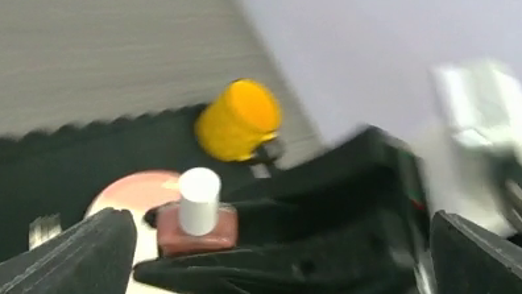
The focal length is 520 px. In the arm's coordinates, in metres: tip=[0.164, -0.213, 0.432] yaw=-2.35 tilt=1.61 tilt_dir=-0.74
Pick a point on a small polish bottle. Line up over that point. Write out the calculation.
Small polish bottle: at (197, 223)
Spot straight below the gripper: below the picture
Error right in the picture ≈ 0.005 m
Error up in the picture ≈ 0.040 m
Picture right, in the arm's axes = (cos(yaw), sin(yaw)) = (cos(-2.35), sin(-2.35)) = (-0.703, -0.711)
Picture up, in the arm's axes = (-sin(yaw), cos(yaw)) = (0.711, -0.703)
Move = error right * picture right + error up * picture up = 0.005 * (-0.703, -0.711) + 0.040 * (0.711, -0.703) = (0.025, -0.032) m
Goal = tip + move = (0.164, -0.213) + (0.025, -0.032) = (0.189, -0.245) m
Distance to move = sqrt(0.025^2 + (-0.032)^2) = 0.041 m
Lined up already (within 0.02 m)? 0.041 >= 0.02, so no
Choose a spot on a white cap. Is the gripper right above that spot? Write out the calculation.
White cap: at (201, 183)
Spot straight below the gripper: below the picture
Error right in the picture ≈ -0.003 m
Error up in the picture ≈ 0.048 m
Picture right, in the arm's axes = (cos(yaw), sin(yaw)) = (cos(-2.35), sin(-2.35)) = (-0.703, -0.711)
Picture up, in the arm's axes = (-sin(yaw), cos(yaw)) = (0.711, -0.703)
Move = error right * picture right + error up * picture up = -0.003 * (-0.703, -0.711) + 0.048 * (0.711, -0.703) = (0.036, -0.032) m
Goal = tip + move = (0.164, -0.213) + (0.036, -0.032) = (0.200, -0.245) m
Distance to move = sqrt(0.036^2 + (-0.032)^2) = 0.048 m
Lined up (within 0.02 m)? 0.048 >= 0.02, so no
